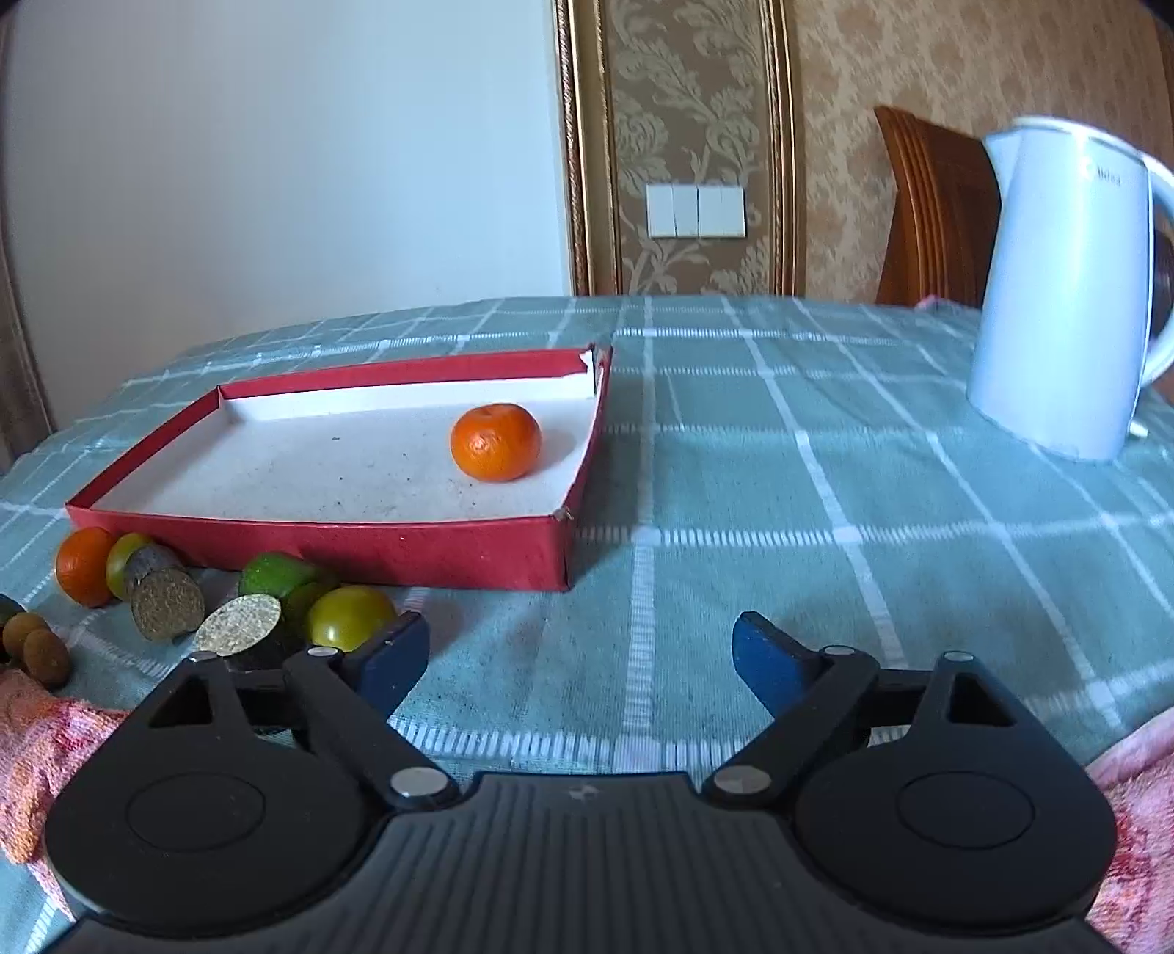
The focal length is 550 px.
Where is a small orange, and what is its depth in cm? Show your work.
Pixel: (495, 442)
Edges: (450, 442), (541, 442)
Apparent span = 541 - 450 = 91 px
Physical span ≈ 4.5 cm
Distance from the camera = focal length × physical span / apparent span = 550 × 4.5 / 91 = 27.2 cm
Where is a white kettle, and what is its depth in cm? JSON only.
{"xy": [1033, 392], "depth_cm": 27.1}
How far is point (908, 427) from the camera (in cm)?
30.7
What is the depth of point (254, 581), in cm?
17.5
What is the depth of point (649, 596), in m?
0.200
